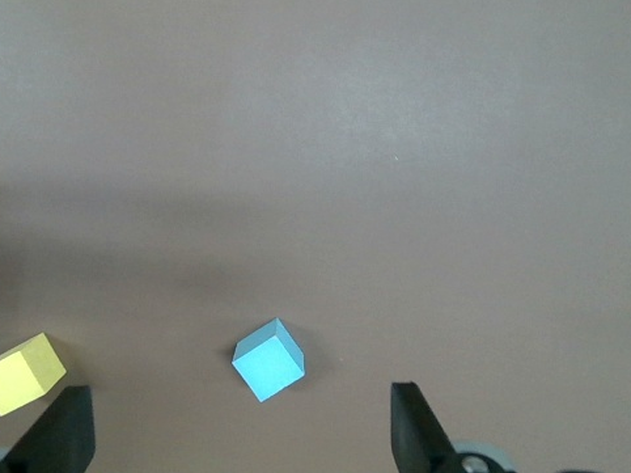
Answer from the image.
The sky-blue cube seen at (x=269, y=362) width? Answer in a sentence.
The span of the sky-blue cube seen at (x=269, y=362) from edge to edge is 75 millimeters.
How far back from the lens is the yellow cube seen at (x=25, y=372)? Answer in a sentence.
Measured from the camera, the yellow cube seen at (x=25, y=372) is 584 millimeters away.
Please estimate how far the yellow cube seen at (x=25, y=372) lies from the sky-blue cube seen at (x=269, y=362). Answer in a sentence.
The sky-blue cube seen at (x=269, y=362) lies at a distance from the yellow cube seen at (x=25, y=372) of about 284 millimeters.
